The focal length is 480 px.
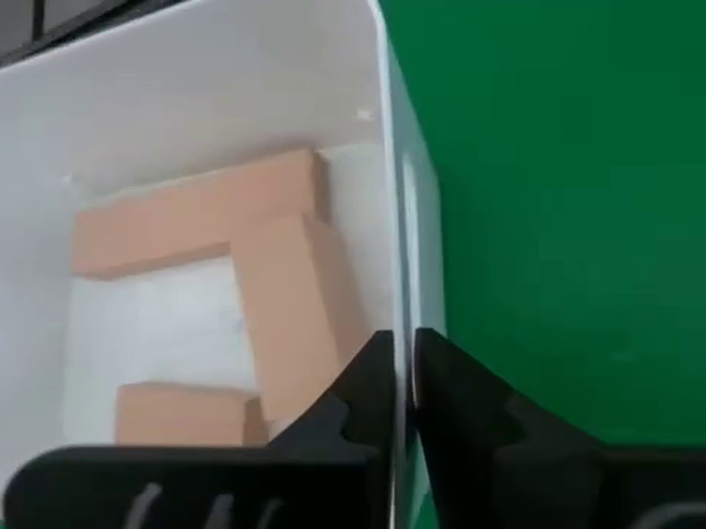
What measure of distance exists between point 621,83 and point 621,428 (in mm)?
105

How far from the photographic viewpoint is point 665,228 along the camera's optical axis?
0.452 ft

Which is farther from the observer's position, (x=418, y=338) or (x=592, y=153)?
(x=592, y=153)

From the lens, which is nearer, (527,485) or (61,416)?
(527,485)

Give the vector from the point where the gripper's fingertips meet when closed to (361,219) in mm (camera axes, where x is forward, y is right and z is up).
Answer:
(67, -8, 36)

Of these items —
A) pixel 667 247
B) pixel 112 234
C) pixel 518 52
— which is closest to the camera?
pixel 667 247

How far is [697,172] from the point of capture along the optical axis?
0.136m

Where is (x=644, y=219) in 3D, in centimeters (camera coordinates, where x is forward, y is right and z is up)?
(14.0, 8.7, 1.3)

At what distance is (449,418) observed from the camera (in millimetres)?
73

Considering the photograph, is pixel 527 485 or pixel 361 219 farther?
pixel 361 219

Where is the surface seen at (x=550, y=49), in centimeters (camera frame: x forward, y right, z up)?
(15.8, 6.6, 7.2)

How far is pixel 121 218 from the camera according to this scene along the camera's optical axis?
201 millimetres

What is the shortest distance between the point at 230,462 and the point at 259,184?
15.6 cm

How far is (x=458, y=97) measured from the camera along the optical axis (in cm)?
16.9

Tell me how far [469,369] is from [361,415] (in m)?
0.025

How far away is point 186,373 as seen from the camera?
188 mm

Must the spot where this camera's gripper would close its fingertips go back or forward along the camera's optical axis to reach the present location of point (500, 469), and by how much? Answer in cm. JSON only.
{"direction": "back", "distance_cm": 5.5}

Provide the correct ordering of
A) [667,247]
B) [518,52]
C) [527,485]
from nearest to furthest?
1. [527,485]
2. [667,247]
3. [518,52]

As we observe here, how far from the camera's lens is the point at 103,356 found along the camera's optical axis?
0.205 m

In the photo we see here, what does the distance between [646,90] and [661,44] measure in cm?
1.5

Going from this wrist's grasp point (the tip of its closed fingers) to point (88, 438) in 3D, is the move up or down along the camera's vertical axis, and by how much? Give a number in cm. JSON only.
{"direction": "down", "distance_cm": 5.4}

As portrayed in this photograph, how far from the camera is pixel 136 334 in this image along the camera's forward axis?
20.1 cm

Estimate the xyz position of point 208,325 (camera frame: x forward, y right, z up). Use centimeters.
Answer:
(18.9, -5.8, -2.4)

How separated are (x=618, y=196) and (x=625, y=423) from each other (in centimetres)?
6.7

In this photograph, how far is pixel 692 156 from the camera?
13.8 cm

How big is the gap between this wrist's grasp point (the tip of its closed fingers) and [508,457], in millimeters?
56

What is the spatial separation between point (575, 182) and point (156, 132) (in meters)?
0.147
